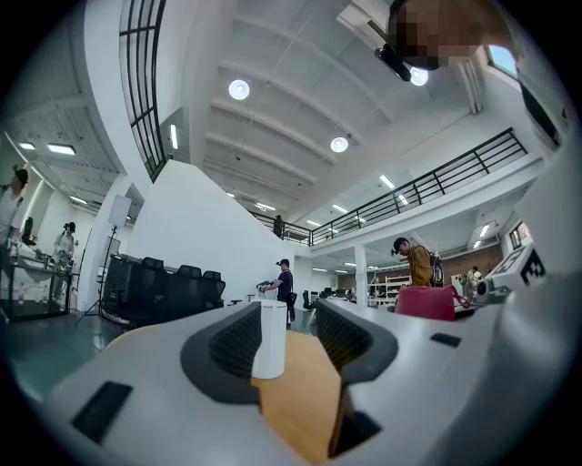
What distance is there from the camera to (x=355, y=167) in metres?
4.72

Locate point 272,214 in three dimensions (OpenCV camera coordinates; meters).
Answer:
(-1.095, -1.176, 8.420)

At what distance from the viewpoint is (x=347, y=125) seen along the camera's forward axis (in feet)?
11.90

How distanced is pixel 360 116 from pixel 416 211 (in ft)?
11.01

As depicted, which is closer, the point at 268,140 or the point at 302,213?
the point at 268,140

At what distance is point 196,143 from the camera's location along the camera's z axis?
373.0cm

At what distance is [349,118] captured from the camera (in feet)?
11.24

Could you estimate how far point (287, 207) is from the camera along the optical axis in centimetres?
814.1

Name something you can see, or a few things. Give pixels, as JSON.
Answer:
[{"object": "kettle", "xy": [268, 339]}]

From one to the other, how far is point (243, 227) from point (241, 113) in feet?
11.94

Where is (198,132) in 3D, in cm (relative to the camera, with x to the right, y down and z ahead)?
(-303.2, -335.7, 345.4)

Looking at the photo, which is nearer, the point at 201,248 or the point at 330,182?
the point at 201,248

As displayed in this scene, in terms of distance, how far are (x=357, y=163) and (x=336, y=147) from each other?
5.648 ft

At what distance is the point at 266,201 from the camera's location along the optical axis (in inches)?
299.93

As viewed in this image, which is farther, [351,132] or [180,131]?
[351,132]

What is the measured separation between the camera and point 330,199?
5.92 m

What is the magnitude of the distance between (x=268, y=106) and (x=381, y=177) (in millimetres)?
4816

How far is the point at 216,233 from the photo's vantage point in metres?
2.76
